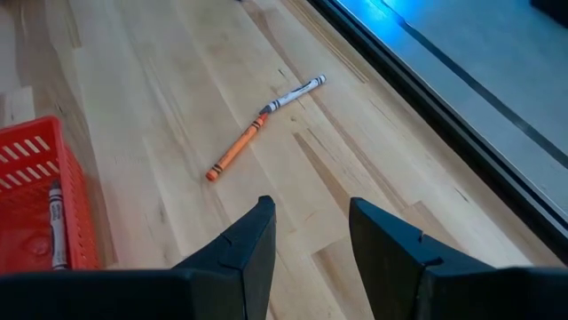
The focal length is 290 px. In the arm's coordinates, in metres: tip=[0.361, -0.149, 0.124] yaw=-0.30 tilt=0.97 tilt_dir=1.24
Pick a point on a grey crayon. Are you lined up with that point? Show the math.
Grey crayon: pixel (55, 222)
Where the gripper would land if it went straight down: (295, 284)
Gap right in the image ≈ -0.188 m
Gap up in the image ≈ 0.038 m
Image right, in the arm's axes = (cos(yaw), sin(yaw)) = (cos(-0.30), sin(-0.30)) = (0.955, -0.296)
Image up, in the arm's axes = (-sin(yaw), cos(yaw)) = (0.296, 0.955)
Move = gap right × image right + gap up × image up = -0.188 × (0.955, -0.296) + 0.038 × (0.296, 0.955) = (-0.168, 0.092) m
Target = tip + move = (0.361, -0.149) + (-0.168, 0.092) = (0.193, -0.057) m
Length of the move = √((-0.168)² + 0.092²) = 0.192 m
Lined up (within 0.02 m)? 0.192 ≥ 0.02, so no
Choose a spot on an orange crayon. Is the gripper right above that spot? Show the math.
Orange crayon: pixel (235, 151)
Where the gripper would land if it went straight down: (295, 284)
Gap right in the image ≈ -0.056 m
Gap up in the image ≈ 0.114 m
Image right, in the arm's axes = (cos(yaw), sin(yaw)) = (cos(-0.30), sin(-0.30)) = (0.955, -0.296)
Image up, in the arm's axes = (-sin(yaw), cos(yaw)) = (0.296, 0.955)
Move = gap right × image right + gap up × image up = -0.056 × (0.955, -0.296) + 0.114 × (0.296, 0.955) = (-0.020, 0.125) m
Target = tip + move = (0.361, -0.149) + (-0.020, 0.125) = (0.341, -0.024) m
Length of the move = √((-0.020)² + 0.125²) = 0.127 m
Lined up (within 0.02 m)? 0.127 ≥ 0.02, so no
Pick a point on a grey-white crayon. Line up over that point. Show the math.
Grey-white crayon: pixel (293, 93)
Where the gripper would land if it went straight down: (295, 284)
Gap right in the image ≈ -0.001 m
Gap up in the image ≈ 0.194 m
Image right, in the arm's axes = (cos(yaw), sin(yaw)) = (cos(-0.30), sin(-0.30)) = (0.955, -0.296)
Image up, in the arm's axes = (-sin(yaw), cos(yaw)) = (0.296, 0.955)
Move = gap right × image right + gap up × image up = -0.001 × (0.955, -0.296) + 0.194 × (0.296, 0.955) = (0.056, 0.186) m
Target = tip + move = (0.361, -0.149) + (0.056, 0.186) = (0.417, 0.037) m
Length of the move = √(0.056² + 0.186²) = 0.194 m
Lined up already (within 0.02 m)? 0.194 ≥ 0.02, so no
